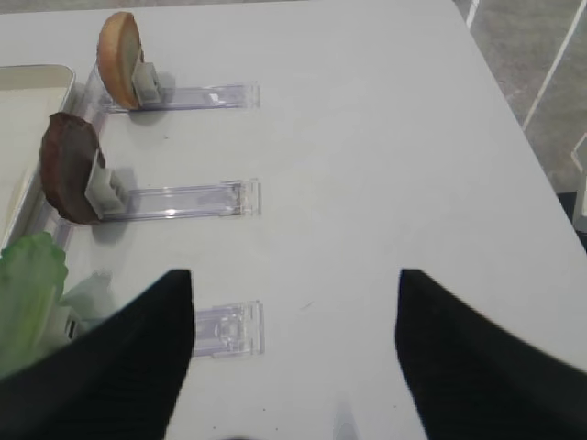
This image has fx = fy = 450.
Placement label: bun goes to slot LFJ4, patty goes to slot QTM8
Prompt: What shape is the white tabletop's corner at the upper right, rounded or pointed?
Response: It is a fairly pointed corner.

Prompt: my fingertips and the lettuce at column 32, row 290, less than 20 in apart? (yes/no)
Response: yes

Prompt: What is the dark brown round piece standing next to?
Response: It is next to a small white block on a clear plastic strip.

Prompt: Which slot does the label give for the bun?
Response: The label gives slot LFJ4 for the bun.

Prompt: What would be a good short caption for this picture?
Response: Toy burger pieces on a white table

